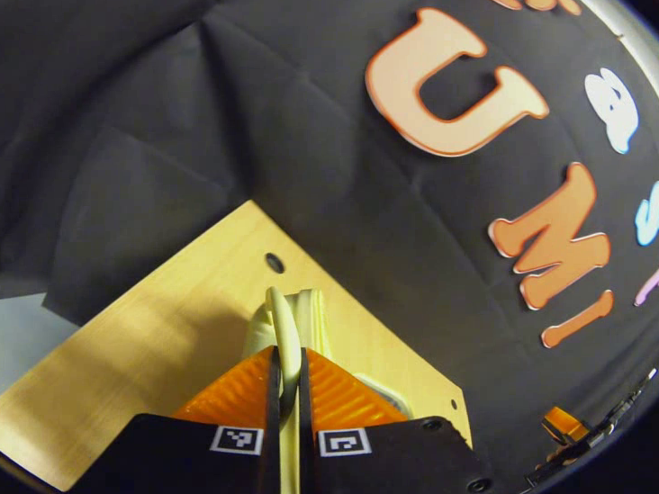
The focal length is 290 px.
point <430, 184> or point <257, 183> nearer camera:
point <430, 184>
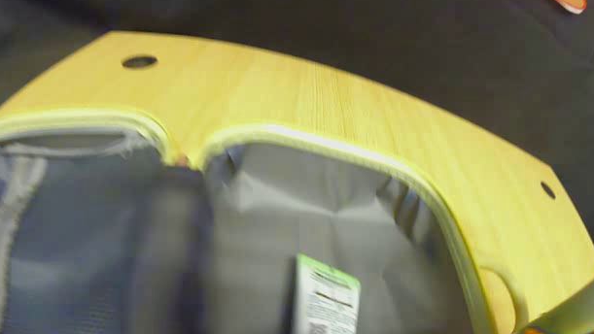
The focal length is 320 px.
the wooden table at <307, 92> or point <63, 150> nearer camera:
point <63, 150>
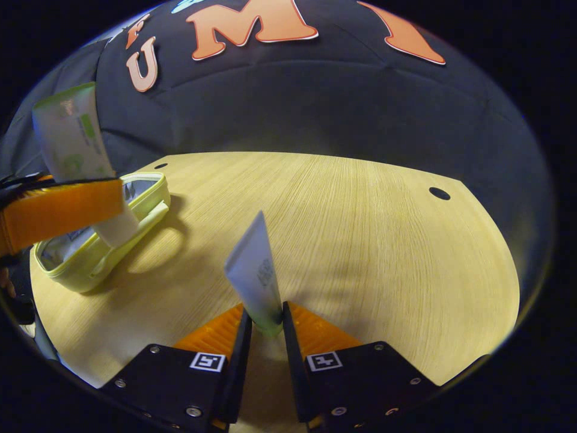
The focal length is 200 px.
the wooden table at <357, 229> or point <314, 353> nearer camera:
point <314, 353>
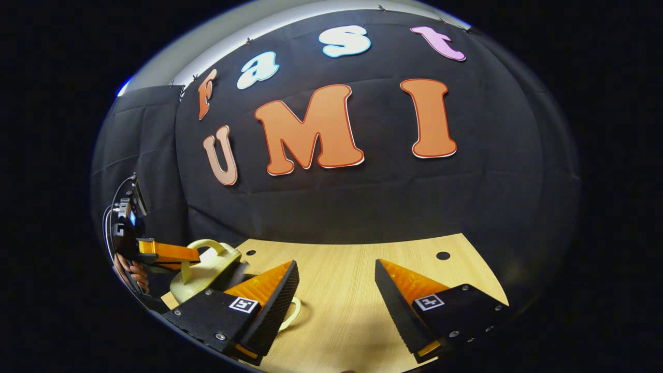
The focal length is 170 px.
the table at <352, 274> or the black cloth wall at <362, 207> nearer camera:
the table
